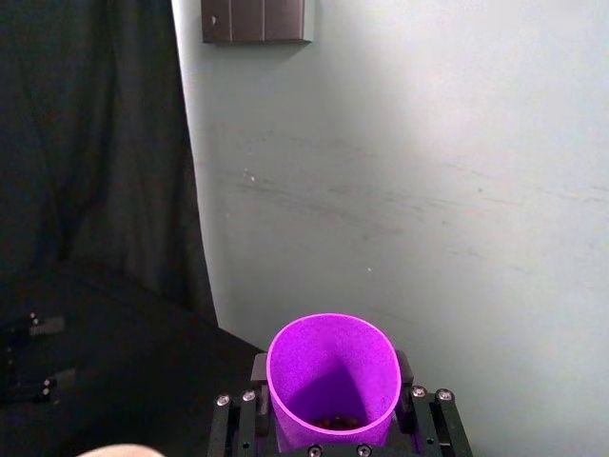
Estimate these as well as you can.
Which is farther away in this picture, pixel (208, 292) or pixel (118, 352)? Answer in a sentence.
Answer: Of pixel (208, 292) and pixel (118, 352), the more remote from the camera is pixel (208, 292).
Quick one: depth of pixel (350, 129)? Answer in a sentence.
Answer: The camera is separated from pixel (350, 129) by 72.5 centimeters.
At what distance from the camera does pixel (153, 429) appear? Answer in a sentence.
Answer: The camera sees pixel (153, 429) at a depth of 46.3 centimeters.
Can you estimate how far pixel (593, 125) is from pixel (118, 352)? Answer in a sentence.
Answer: Going straight from pixel (118, 352) to pixel (593, 125) covers 77.4 centimeters.
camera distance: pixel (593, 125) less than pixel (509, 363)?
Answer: Yes.
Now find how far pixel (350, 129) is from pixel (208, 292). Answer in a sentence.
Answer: Measured point to point, pixel (208, 292) and pixel (350, 129) are 55.8 centimeters apart.
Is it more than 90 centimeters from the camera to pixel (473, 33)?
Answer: No.
